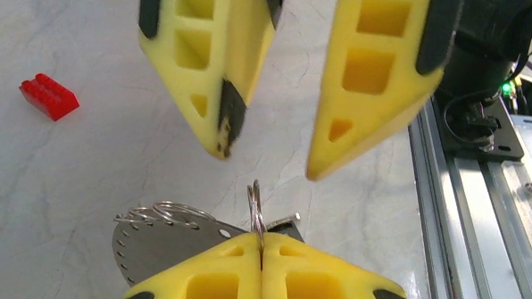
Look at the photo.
- left or right the red block at (41,91): left
- fingertips to the red block at (41,91) along approach axis: 29 centimeters
